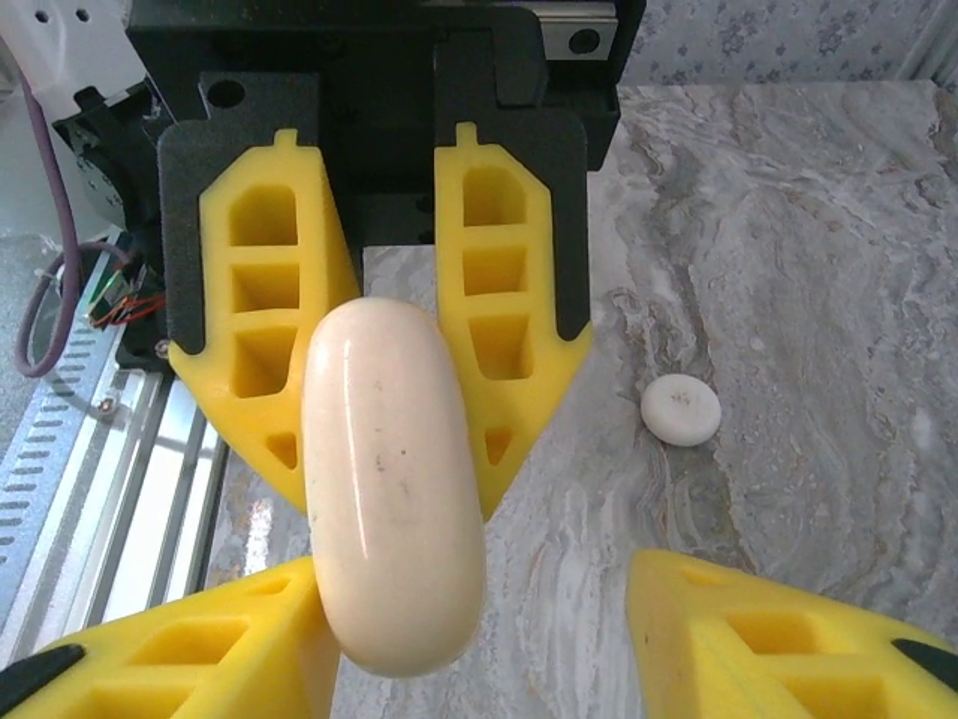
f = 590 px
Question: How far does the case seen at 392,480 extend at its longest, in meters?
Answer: 0.050 meters

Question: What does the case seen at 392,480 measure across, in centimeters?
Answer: 2.2 centimeters

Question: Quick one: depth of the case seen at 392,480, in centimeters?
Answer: 7.2 centimeters

